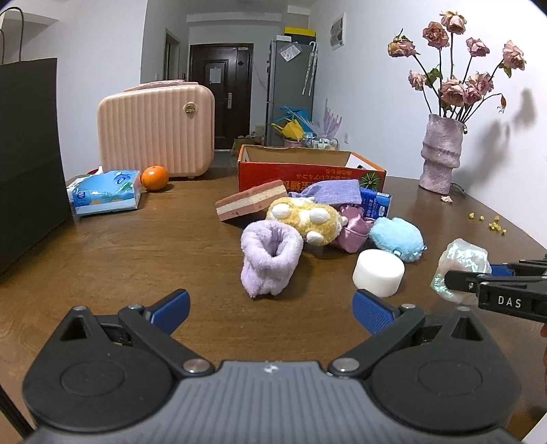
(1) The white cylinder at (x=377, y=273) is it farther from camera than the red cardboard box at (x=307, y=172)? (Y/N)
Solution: N
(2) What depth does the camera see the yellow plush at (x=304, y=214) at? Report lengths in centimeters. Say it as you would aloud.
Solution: Thirty-two centimetres
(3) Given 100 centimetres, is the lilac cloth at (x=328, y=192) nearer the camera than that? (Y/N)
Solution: Y
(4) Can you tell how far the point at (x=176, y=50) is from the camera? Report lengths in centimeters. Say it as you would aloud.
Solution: Three hundred eighteen centimetres
